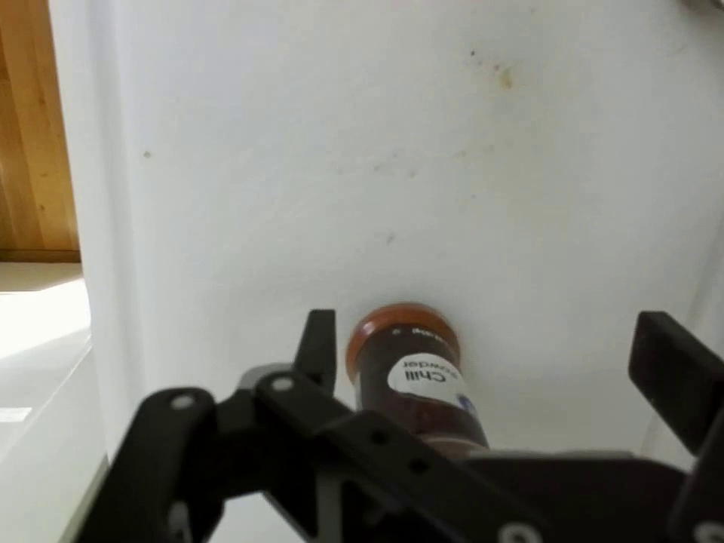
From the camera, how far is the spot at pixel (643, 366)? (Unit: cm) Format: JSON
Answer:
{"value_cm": 15.0}
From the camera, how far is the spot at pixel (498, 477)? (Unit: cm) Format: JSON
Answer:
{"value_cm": 8.8}
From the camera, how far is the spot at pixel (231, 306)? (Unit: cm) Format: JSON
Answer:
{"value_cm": 23.6}
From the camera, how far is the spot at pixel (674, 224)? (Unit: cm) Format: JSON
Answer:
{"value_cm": 23.0}
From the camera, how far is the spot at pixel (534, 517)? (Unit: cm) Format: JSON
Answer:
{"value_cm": 7.2}
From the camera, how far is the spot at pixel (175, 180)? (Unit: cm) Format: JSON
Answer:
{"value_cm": 21.3}
